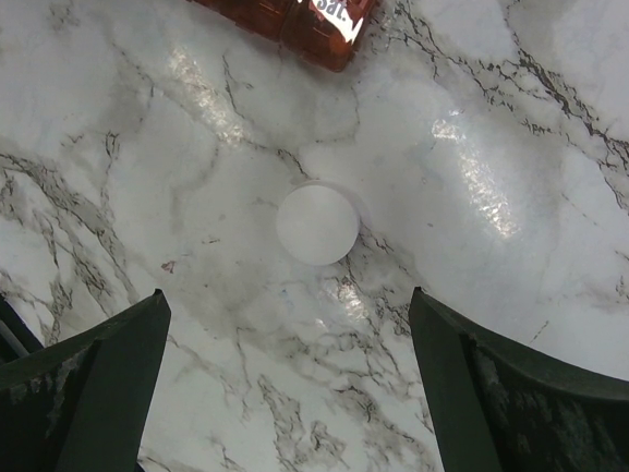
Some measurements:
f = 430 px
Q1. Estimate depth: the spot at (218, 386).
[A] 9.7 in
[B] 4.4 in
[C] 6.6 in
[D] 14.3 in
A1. A

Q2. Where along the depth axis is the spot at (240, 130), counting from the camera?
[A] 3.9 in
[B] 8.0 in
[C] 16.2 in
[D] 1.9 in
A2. B

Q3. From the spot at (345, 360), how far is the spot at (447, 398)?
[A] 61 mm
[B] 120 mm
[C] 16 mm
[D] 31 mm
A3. B

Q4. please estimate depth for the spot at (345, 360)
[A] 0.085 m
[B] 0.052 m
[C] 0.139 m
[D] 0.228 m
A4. D

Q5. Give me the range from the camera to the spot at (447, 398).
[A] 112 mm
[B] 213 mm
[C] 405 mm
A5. A

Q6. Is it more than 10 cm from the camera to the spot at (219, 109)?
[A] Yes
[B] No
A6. A

